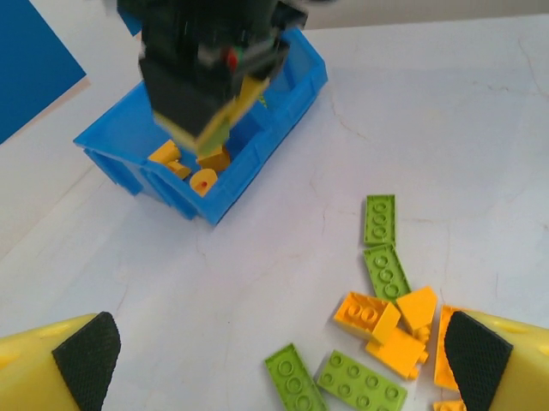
Prompt: The arm must reach the orange brick near (418, 304), starting from the green brick near (300, 394); which direction across the image is that, left or right?
Response: right

Prompt: After releasing the green brick near (300, 394), which way in the camera image should the wrist move to get to the orange brick near (418, 304), left or right?
Response: right

